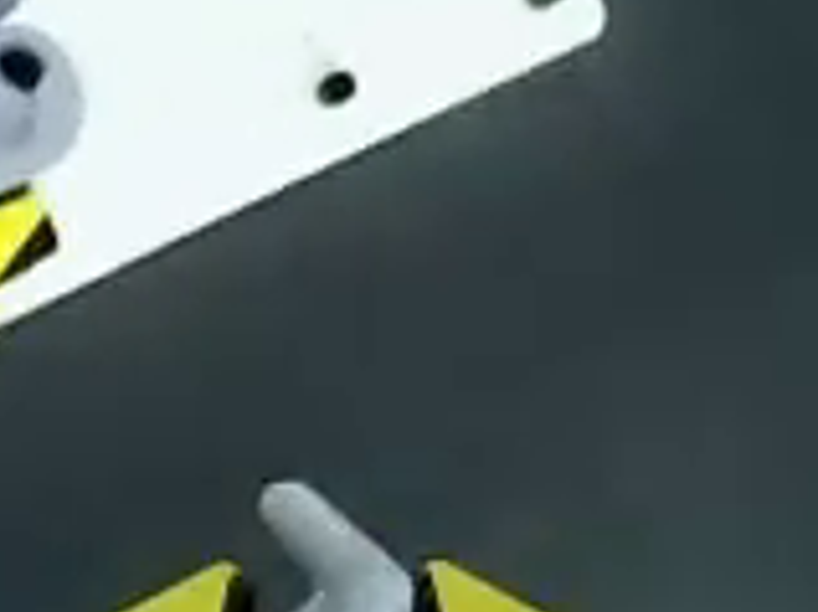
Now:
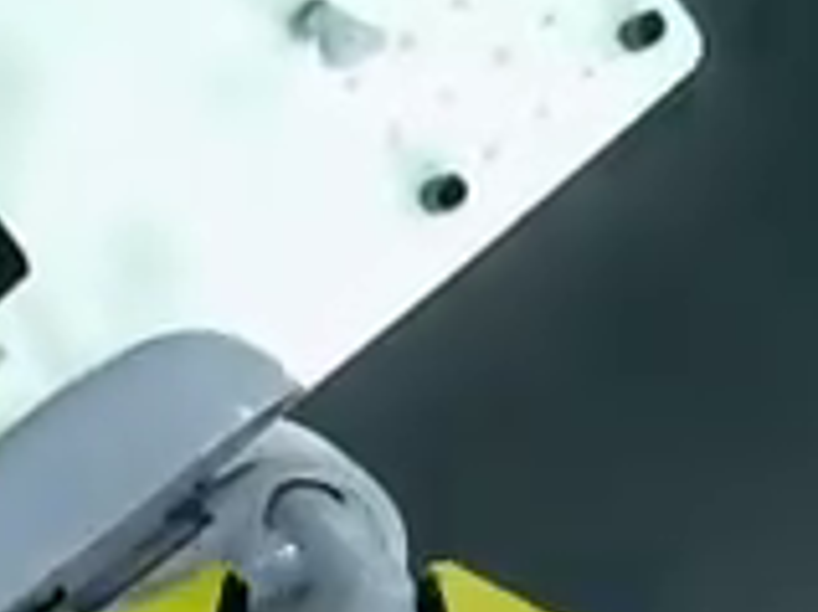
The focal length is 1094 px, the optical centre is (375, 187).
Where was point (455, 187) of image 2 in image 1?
[346, 86]
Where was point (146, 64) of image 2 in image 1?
out of view
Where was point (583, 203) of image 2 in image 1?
[461, 132]
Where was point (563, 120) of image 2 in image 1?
[458, 55]
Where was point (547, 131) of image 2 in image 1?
[443, 61]
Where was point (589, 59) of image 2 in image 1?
[493, 5]
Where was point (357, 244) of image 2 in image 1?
[256, 117]
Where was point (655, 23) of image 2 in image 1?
out of view
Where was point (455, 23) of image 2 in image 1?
out of view
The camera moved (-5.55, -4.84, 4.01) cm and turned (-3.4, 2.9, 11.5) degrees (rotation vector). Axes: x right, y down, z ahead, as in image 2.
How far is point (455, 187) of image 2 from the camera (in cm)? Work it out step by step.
Match in image 1: (346, 86)
Lens distortion: small
With the camera's turn undone = (346, 86) rotated by (3.4, -2.9, -11.5) degrees = (264, 34)
Parallax in x = 264 - 455 = -191 px
Pixels from centre = 264 - 375 = -111 px
Depth = (focal length * move right - pixels from centre * move ahead) / parallax = (1094 * (-5.55) - (-111) * 4.01) / (-191) = (-6071.7 - (-445.11)) / (-191) = -5626.59 / (-191) = 29.5 cm
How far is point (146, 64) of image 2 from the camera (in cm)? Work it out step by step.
Match in image 1: out of view, so can't triangulate
Depth ~ 29.0 cm
